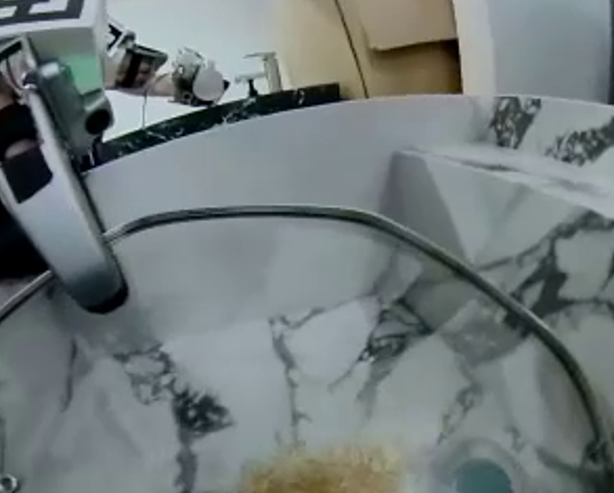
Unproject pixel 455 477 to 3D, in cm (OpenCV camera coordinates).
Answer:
(8.7, 11.6, 13.7)

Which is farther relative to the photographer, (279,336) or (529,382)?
(279,336)

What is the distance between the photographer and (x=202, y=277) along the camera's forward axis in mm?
267

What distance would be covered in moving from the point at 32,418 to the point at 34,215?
163mm

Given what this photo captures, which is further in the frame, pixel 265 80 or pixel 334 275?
pixel 265 80

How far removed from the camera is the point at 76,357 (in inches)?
9.32

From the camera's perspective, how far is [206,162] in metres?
0.235

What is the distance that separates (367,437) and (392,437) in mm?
15

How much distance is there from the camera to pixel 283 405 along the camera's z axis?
193mm

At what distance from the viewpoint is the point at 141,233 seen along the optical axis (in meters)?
0.240

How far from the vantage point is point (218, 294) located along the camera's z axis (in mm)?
276

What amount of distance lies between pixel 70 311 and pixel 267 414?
0.692ft

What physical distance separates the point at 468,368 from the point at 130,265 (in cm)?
27.8

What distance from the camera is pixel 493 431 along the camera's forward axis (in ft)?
0.533

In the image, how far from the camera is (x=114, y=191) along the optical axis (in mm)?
222

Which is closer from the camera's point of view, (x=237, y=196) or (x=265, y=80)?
(x=237, y=196)

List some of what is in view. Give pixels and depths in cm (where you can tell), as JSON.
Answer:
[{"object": "cardboard box", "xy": [376, 3]}, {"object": "bluish drain", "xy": [485, 487], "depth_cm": 12.9}, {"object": "glass pot lid", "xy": [260, 359]}]

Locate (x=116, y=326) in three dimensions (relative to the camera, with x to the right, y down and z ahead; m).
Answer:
(-0.179, 0.067, 0.257)
